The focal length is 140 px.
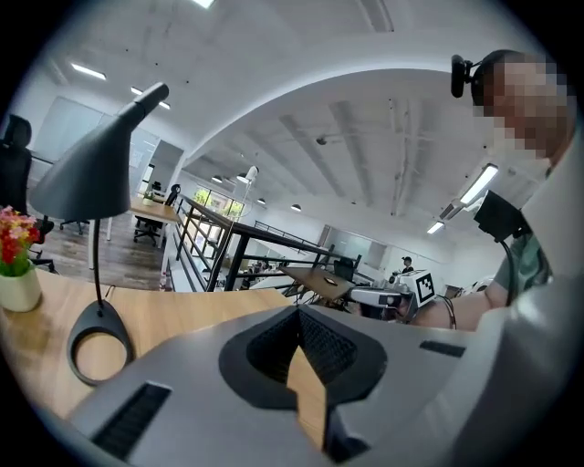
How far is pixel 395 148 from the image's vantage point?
2278 mm

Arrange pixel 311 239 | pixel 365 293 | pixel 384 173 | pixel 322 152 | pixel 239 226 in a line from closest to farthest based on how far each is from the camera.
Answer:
1. pixel 365 293
2. pixel 239 226
3. pixel 384 173
4. pixel 322 152
5. pixel 311 239

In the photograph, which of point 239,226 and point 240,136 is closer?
point 239,226

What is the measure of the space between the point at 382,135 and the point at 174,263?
4304 millimetres

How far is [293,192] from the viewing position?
24.605 ft

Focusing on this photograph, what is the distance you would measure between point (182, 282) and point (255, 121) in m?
2.048

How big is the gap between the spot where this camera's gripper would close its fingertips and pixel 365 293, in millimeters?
183

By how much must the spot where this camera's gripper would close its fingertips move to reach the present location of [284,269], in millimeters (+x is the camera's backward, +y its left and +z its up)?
(-1216, 111, -279)

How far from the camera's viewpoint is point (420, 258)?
4347 mm

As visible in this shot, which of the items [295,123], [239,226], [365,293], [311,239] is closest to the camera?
[365,293]

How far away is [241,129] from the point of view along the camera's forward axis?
152.6 centimetres

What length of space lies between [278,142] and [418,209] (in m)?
5.169

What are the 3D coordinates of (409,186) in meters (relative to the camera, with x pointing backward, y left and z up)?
(-3.064, -3.184, 1.376)

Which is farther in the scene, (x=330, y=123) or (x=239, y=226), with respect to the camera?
(x=330, y=123)

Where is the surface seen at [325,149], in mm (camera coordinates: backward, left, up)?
(-3559, -884, 2519)

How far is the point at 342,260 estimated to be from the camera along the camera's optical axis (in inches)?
113.26

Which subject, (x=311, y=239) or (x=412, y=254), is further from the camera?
(x=311, y=239)

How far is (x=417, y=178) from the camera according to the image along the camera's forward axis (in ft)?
8.514

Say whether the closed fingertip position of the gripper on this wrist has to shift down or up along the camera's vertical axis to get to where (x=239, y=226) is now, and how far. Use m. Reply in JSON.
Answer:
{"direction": "up", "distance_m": 0.118}

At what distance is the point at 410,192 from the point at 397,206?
3.028 ft

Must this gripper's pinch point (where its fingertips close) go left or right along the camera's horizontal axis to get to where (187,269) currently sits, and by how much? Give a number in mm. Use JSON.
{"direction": "left", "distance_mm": 1277}

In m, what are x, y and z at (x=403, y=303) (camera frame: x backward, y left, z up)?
(-0.211, -0.212, -0.132)

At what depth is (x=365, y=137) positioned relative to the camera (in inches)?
96.93

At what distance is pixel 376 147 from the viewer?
2.585 metres

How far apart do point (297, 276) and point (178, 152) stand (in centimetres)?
554.9

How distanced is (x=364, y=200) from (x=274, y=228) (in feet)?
15.534

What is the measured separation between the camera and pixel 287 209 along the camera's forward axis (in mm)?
7440
